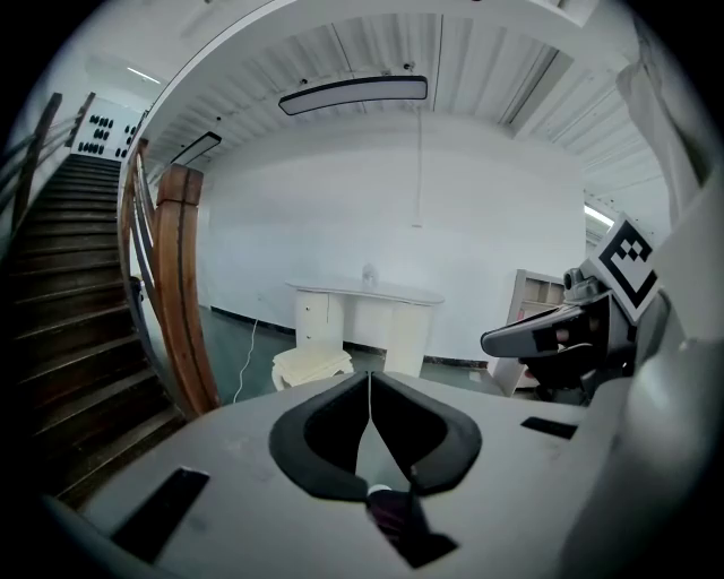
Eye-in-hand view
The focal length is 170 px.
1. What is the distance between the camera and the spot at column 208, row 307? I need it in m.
The camera is 2.027 m from the spot at column 208, row 307.
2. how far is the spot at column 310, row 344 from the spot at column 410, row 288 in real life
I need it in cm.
It's about 87.6 cm.
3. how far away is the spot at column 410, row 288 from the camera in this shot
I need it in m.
It's 1.384 m away.
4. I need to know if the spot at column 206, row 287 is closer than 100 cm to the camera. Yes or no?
no
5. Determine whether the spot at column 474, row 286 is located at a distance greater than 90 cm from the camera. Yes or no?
yes
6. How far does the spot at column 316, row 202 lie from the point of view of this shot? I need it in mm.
The depth is 1530 mm.
